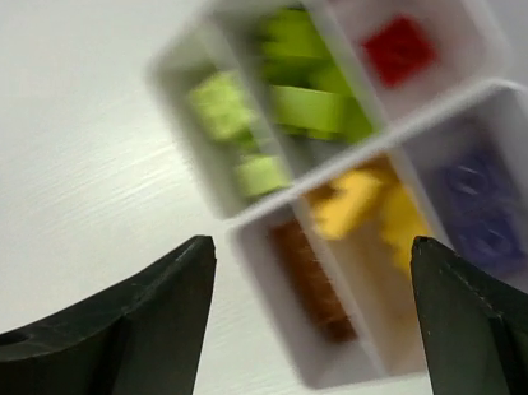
Would a robot that believes the red lego brick @ 398,51 is further left than the lime green lego @ 222,111 in this view be mistaken? Return JSON.
Answer:
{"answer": "yes"}
Scanning the photo from the right edge inward, does the red lego brick @ 398,51 show up earlier than the lime green lego @ 222,111? Return JSON.
Answer:
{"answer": "yes"}
Discarding the one that sits higher in the picture, which of the red lego brick @ 398,51 or the lime green lego @ 222,111 is kept? Return JSON.
Answer:
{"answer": "the lime green lego"}
